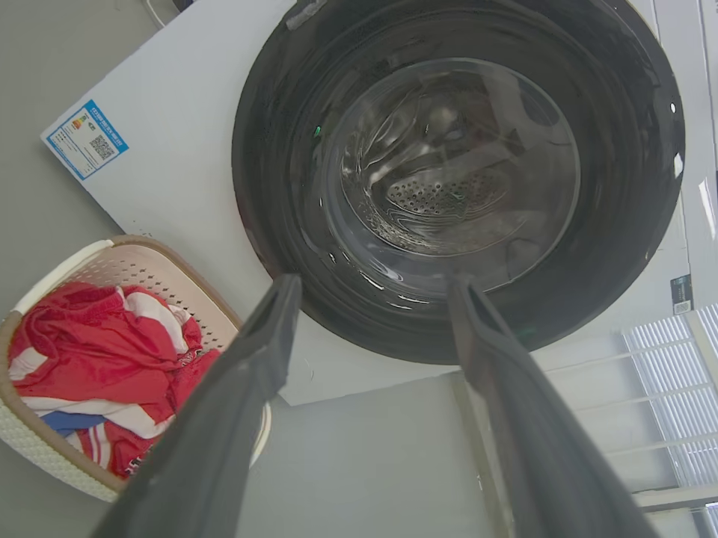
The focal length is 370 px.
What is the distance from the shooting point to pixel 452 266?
1.718 ft

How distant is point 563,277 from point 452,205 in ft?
0.555

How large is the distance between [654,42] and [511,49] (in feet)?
0.414

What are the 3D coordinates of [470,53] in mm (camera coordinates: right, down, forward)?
(110, -215, 347)

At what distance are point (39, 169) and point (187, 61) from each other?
295 millimetres

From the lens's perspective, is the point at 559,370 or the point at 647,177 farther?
the point at 559,370

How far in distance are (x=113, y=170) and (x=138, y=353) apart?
249 millimetres

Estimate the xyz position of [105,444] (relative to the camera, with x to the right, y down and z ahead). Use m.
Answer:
(-0.299, 0.208, 0.451)

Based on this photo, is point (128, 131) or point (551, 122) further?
point (128, 131)

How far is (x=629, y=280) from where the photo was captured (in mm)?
403

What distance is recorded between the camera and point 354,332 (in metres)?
0.531

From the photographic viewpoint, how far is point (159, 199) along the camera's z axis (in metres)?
0.522

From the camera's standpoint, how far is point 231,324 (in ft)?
1.790

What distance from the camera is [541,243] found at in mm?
444

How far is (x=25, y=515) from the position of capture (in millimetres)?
400

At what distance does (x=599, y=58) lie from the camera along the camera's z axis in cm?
30.4

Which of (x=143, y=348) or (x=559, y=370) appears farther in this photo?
(x=559, y=370)
